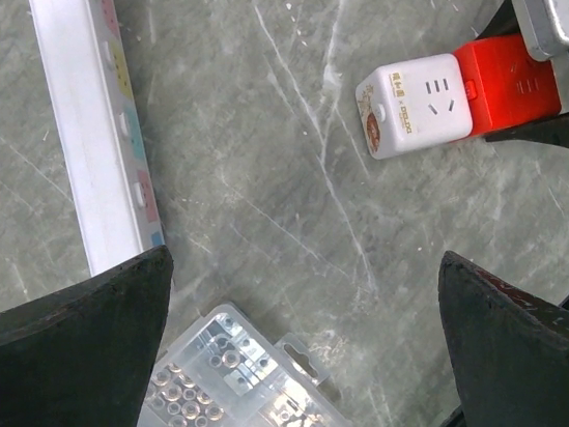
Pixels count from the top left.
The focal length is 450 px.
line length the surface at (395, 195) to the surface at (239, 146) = 4.9 inches
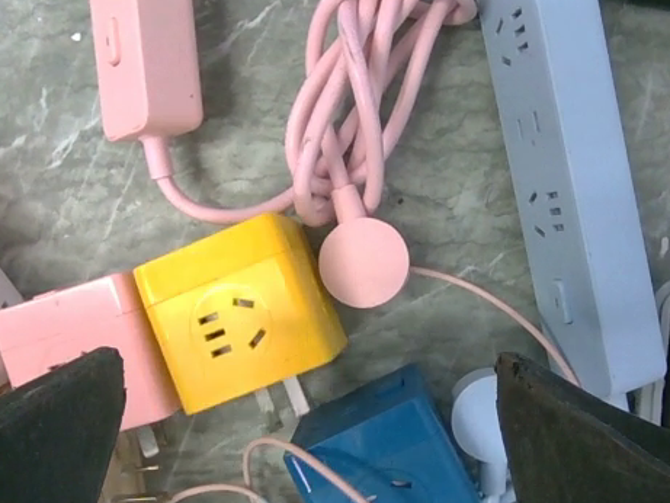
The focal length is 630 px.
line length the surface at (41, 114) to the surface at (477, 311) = 8.7 inches
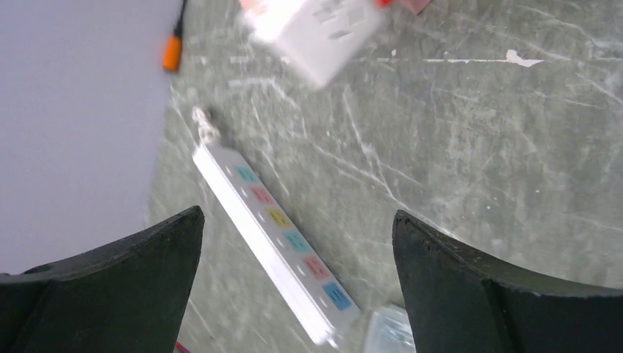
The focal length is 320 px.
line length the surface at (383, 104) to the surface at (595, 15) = 8.1 inches
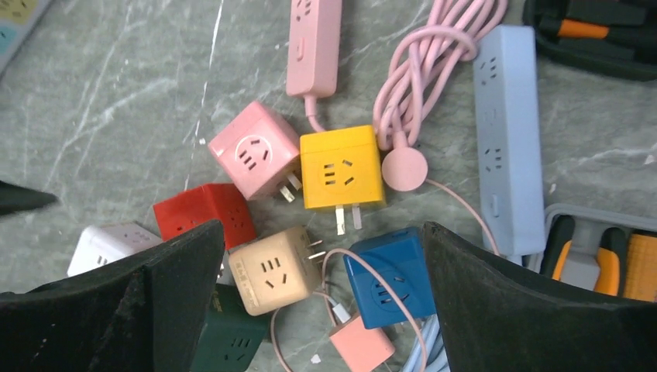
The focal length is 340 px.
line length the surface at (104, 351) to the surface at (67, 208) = 15.8 inches
